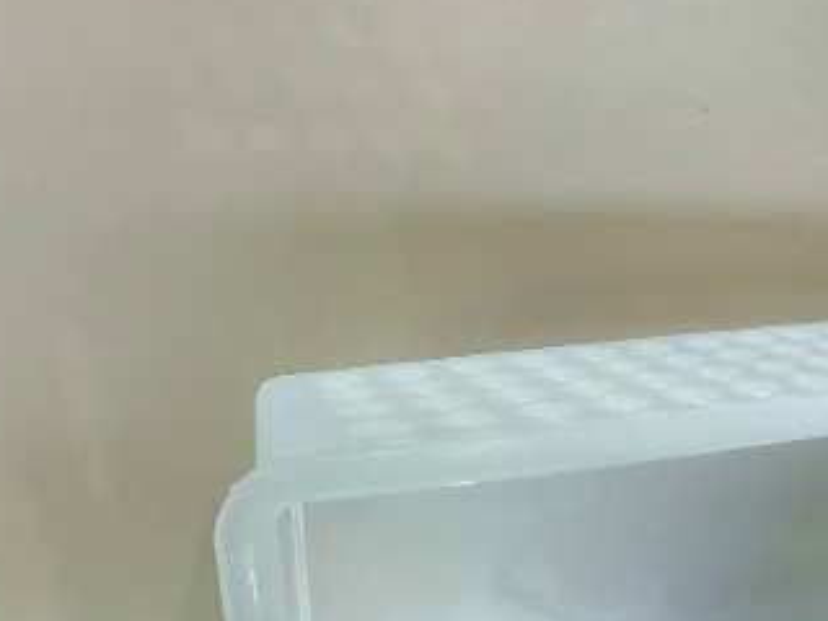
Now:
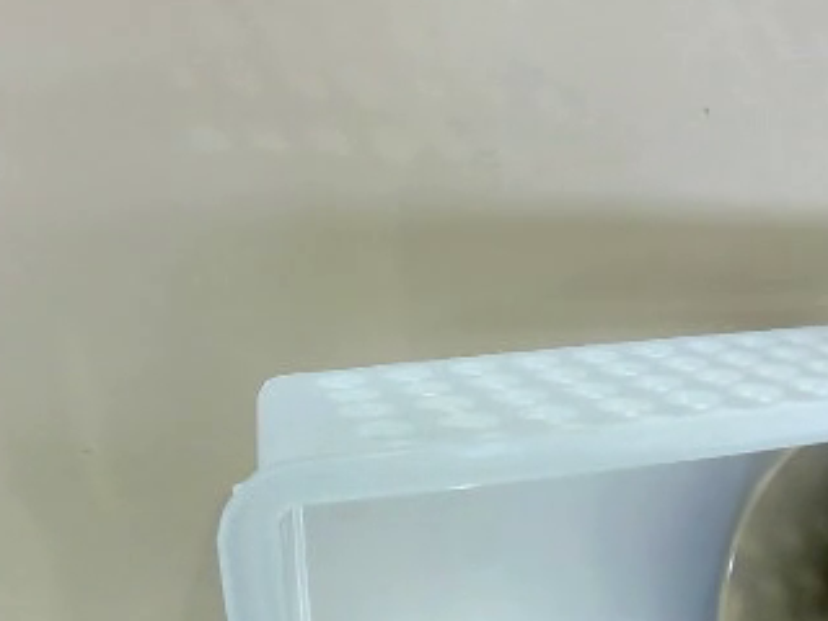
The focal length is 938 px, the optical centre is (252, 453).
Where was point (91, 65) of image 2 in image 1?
[90, 65]
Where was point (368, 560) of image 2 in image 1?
[368, 559]
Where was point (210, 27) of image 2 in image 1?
[209, 26]
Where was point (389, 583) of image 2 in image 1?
[388, 582]
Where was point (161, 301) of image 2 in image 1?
[160, 300]
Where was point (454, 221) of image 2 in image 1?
[452, 219]
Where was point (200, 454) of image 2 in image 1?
[199, 453]
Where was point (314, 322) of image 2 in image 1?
[313, 321]
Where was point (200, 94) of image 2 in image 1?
[198, 93]
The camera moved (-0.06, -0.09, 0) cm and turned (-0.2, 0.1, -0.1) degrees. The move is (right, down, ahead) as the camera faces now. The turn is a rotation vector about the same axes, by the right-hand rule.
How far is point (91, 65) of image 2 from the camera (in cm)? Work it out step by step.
Match in image 1: (90, 65)
Lens distortion: too large to triangulate
Estimated depth ≈ 18.4 cm
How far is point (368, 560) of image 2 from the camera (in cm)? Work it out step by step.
Match in image 1: (368, 559)
Lens distortion: small
Corrected for the turn = (368, 559) rotated by (0.2, -0.1, 0.1) degrees = (366, 556)
Shift in y = 556 - 560 = -4 px, too small to triangulate
Estimated depth ≈ 20.8 cm
